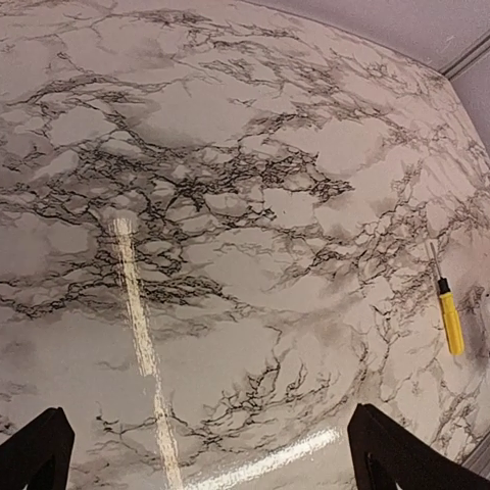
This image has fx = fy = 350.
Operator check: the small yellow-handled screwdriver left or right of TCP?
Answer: Right
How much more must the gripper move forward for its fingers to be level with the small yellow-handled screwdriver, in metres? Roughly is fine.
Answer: Around 0.22 m
